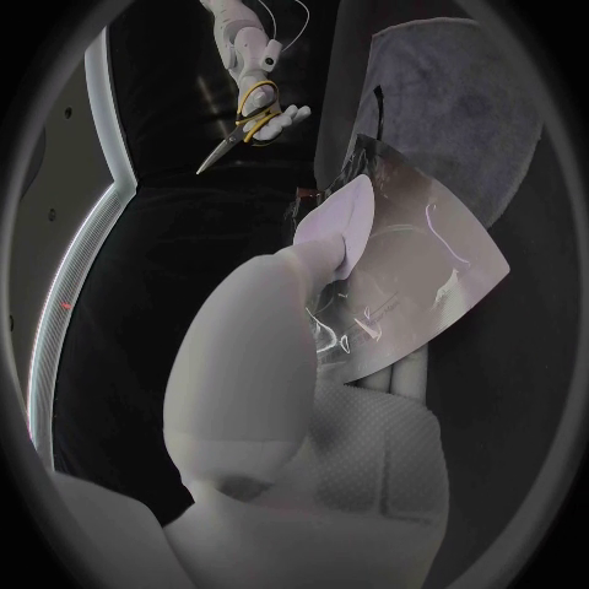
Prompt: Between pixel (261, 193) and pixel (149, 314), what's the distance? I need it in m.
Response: 0.952 m

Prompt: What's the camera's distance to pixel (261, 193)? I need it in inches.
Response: 43.0 in

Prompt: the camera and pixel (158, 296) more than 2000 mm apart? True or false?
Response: False

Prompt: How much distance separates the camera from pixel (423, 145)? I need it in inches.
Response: 4.6 in

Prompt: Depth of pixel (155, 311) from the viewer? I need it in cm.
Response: 68.3 cm

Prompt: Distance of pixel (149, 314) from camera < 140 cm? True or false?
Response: True

